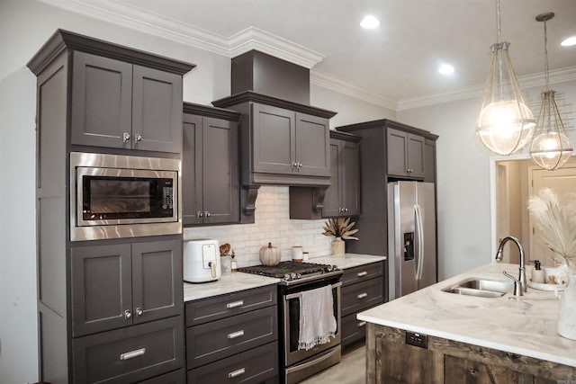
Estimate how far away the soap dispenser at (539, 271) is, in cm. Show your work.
Opposite edges: (538, 259), (538, 283)
Actual span ≈ 17.0 cm
Span in the image = 283 − 259 = 24 px
Focal length ≈ 400 px
Depth = focal length × actual span / span in the image = 400 × 17.0 / 24 = 283.3 cm
